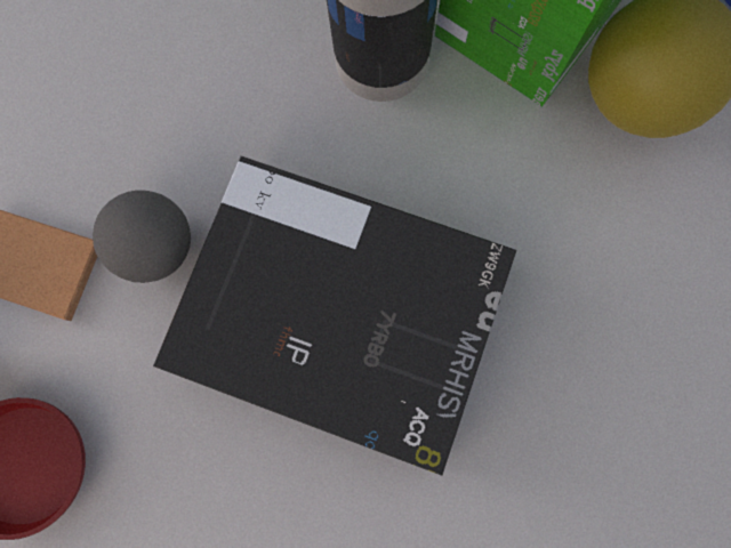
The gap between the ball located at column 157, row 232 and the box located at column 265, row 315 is 1 cm.
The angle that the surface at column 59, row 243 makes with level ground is 0 degrees.
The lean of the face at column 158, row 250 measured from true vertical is 41 degrees.
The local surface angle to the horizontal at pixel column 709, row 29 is 9 degrees.
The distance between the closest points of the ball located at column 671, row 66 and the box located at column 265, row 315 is 8 cm.
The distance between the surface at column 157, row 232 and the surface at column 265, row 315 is 6 cm.
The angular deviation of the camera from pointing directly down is 10 degrees.
